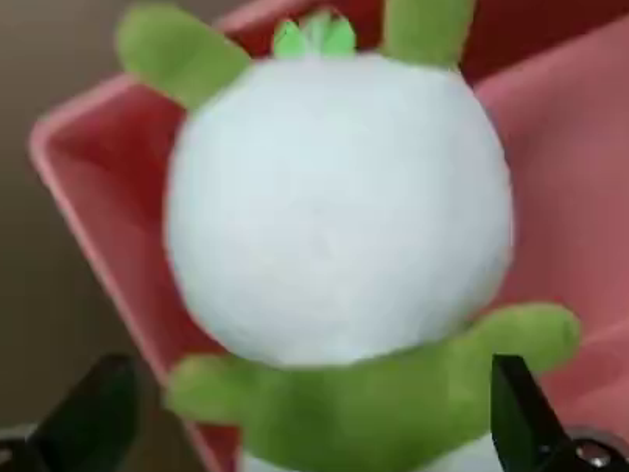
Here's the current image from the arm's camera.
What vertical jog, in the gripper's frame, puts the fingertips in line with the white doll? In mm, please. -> Up by 28 mm.
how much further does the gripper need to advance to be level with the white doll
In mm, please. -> Roughly 43 mm.
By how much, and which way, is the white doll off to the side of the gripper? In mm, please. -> Right by 5 mm.
